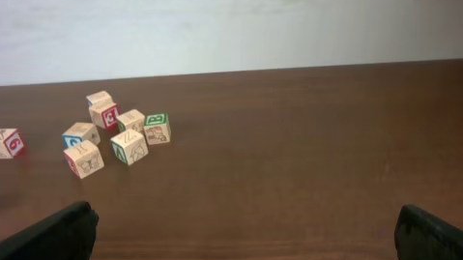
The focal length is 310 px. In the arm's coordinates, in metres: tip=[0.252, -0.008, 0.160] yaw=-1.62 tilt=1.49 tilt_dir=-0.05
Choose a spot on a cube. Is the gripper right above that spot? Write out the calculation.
Cube: pixel (84, 158)
Spot straight below the gripper: below the image
Offset right in the image: about -0.198 m
Offset up in the image: about 0.225 m
Image right, in the arm's axes = (cos(yaw), sin(yaw)) = (cos(-1.62), sin(-1.62)) = (-0.049, -0.999)
Image up, in the arm's axes = (-sin(yaw), cos(yaw)) = (0.999, -0.049)
Move = offset right * image right + offset up * image up = -0.198 * (-0.049, -0.999) + 0.225 * (0.999, -0.049) = (0.234, 0.187) m
Goal = tip + move = (0.252, -0.008) + (0.234, 0.187) = (0.486, 0.179) m
Distance to move = sqrt(0.234^2 + 0.187^2) = 0.300 m
Lined up (within 0.02 m)? 0.300 >= 0.02, so no
